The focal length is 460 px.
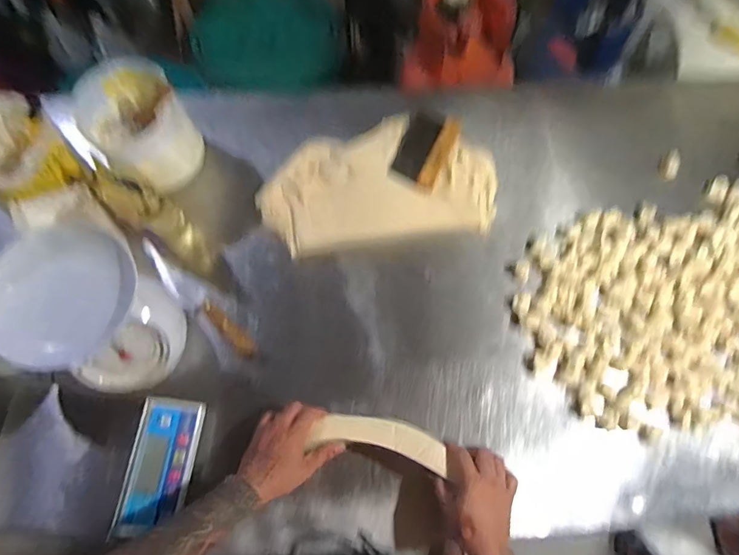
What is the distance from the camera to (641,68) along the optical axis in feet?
4.22

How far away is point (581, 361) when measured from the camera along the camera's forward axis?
0.74 metres

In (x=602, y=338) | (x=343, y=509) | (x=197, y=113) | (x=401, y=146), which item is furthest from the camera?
(x=197, y=113)

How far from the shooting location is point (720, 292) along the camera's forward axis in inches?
30.48

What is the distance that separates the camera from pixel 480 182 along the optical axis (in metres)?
0.85

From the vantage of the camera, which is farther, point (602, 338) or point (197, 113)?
point (197, 113)

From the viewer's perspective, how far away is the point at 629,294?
77.4 centimetres

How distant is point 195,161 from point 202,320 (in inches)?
11.91

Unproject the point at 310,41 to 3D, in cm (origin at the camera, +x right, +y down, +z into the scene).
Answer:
(-17.8, -72.3, 144.5)

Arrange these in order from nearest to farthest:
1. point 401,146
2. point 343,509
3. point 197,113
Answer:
point 343,509
point 401,146
point 197,113

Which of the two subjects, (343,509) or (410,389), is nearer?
(343,509)

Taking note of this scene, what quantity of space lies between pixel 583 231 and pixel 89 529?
963 millimetres

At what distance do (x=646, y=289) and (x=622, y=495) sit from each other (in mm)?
349

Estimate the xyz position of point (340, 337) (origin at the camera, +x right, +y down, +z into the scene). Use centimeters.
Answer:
(-4.8, 10.2, 77.9)

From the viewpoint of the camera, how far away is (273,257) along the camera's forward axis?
827 millimetres

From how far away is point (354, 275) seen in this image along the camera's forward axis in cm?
81.9

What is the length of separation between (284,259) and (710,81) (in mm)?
1210

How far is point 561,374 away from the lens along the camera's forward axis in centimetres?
73.4

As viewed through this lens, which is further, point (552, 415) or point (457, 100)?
point (457, 100)

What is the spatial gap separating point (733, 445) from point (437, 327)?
0.51 meters

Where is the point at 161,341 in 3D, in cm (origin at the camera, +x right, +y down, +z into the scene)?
(-32.3, 10.2, 73.3)

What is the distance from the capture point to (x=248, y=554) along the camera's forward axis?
0.65 meters

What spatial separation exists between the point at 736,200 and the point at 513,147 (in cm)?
44.4
